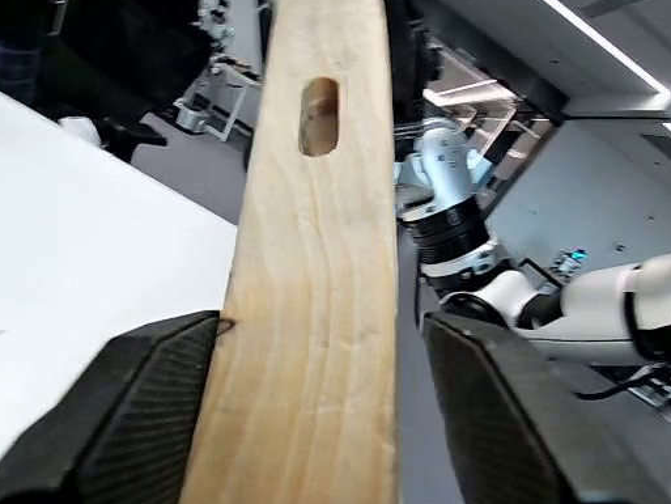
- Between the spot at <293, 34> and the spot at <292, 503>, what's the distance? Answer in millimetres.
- About 126 millimetres, straight-line.
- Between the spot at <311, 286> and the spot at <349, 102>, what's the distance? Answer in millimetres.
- About 54 millimetres, straight-line.
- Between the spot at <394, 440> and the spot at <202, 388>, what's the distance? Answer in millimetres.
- About 41 millimetres, straight-line.
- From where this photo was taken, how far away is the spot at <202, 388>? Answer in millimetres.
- It's 79 millimetres away.
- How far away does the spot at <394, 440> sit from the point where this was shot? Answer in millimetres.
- 73 millimetres, roughly.
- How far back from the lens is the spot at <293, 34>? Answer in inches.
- It's 5.0 inches away.
